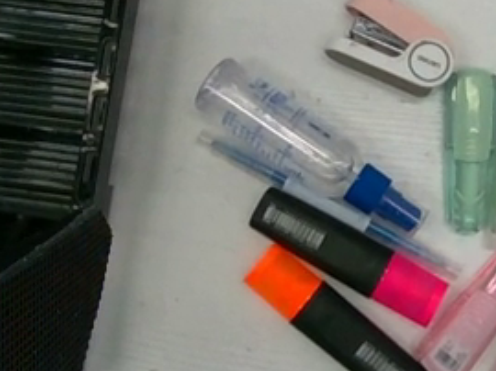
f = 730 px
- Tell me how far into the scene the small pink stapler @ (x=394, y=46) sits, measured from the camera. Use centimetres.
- 37.2cm.
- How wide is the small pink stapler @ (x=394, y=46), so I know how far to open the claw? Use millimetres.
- 40mm.
